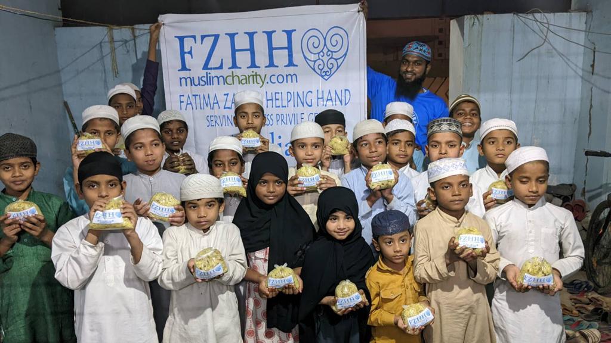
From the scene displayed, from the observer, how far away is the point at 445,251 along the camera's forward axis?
3168mm

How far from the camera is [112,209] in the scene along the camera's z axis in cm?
282

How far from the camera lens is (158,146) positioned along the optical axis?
385cm

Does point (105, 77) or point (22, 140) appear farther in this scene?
point (105, 77)

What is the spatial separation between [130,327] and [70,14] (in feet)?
17.1

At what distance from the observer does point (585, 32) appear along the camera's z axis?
6258 millimetres

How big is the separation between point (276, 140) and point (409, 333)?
3.56 meters

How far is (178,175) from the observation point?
13.0 feet

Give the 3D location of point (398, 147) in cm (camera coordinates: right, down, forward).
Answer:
(84, -21, 406)

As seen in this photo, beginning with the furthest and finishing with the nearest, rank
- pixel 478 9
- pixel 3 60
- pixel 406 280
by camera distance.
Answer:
1. pixel 478 9
2. pixel 3 60
3. pixel 406 280

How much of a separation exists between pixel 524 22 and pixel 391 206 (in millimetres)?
4204

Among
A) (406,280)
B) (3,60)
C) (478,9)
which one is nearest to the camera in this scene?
(406,280)

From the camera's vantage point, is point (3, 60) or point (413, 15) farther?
point (413, 15)

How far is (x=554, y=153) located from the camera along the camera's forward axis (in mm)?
6605

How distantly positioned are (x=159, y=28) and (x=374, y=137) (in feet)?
11.3

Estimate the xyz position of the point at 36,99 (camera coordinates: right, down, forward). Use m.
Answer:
(-3.57, -0.95, 5.99)

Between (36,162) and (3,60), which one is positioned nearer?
(36,162)

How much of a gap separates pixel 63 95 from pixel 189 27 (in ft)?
7.63

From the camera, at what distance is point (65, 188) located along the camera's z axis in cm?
415

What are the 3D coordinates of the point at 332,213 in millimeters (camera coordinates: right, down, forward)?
(197, 306, 3285)

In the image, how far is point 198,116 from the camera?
598cm

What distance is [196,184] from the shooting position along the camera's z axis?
3.23m

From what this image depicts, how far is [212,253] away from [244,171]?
1571 millimetres
